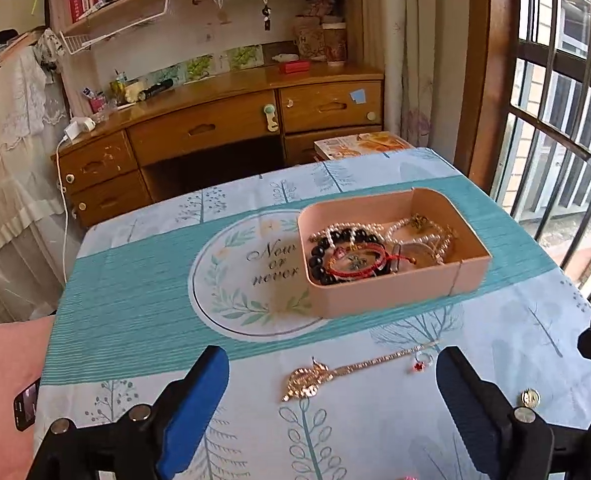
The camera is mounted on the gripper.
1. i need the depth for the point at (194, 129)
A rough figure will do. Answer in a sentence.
The point at (194, 129) sits about 36 inches away.
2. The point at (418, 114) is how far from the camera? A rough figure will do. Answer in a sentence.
Its depth is about 36 inches.
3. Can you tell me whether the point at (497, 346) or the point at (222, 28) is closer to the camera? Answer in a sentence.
It looks like the point at (497, 346) is nearer.
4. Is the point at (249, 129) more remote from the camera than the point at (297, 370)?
yes
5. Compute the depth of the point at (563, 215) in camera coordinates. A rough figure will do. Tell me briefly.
About 45 inches from the camera.
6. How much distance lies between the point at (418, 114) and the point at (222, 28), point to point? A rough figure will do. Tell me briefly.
Roughly 37 inches in a straight line.
